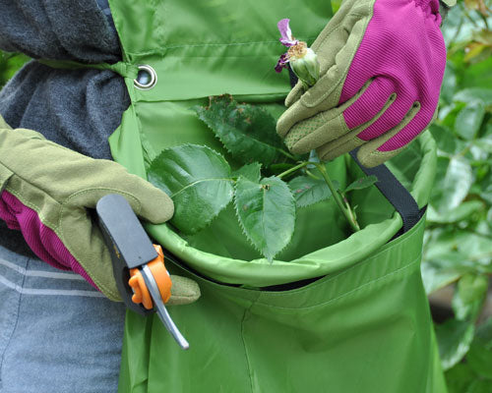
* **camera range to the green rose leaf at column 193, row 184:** 25.9 inches
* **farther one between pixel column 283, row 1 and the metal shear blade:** Pixel column 283, row 1
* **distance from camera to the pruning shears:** 23.0 inches
